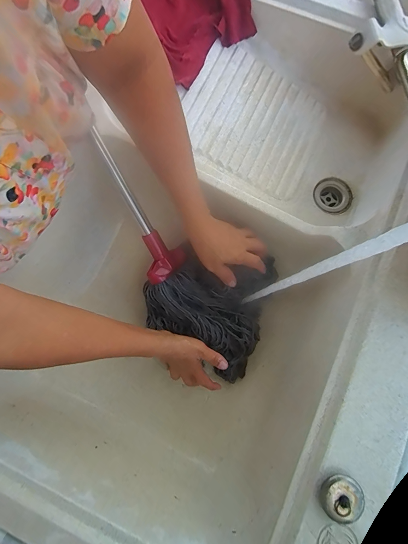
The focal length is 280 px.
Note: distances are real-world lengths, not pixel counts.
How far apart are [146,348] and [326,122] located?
0.51 m

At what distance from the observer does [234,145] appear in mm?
474

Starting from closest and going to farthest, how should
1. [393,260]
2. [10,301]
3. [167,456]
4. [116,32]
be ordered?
[116,32], [10,301], [393,260], [167,456]

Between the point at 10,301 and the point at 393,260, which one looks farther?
the point at 393,260

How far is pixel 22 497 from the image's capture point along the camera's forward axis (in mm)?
313

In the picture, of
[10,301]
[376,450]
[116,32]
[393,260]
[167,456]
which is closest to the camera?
[116,32]

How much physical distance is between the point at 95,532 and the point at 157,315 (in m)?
0.29

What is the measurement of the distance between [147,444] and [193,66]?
25.05 inches

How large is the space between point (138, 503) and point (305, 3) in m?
0.77

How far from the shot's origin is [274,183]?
19.11 inches

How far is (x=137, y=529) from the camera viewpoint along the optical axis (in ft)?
1.06

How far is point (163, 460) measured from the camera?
0.45 m

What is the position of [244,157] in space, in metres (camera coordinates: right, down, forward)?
(0.068, -0.196, 0.476)

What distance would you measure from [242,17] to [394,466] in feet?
2.23

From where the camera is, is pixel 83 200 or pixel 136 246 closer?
pixel 83 200

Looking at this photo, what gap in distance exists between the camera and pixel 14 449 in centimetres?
35.1

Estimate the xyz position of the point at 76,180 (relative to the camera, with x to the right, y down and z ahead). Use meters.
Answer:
(-0.214, -0.154, 0.470)

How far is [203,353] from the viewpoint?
445 mm

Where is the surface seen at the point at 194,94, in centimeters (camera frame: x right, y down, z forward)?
(-1.5, -29.5, 46.3)

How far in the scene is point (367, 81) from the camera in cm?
48.0

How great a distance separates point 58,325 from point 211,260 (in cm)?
21.7

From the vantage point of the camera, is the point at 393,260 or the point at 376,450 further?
the point at 393,260

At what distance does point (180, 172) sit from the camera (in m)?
0.36
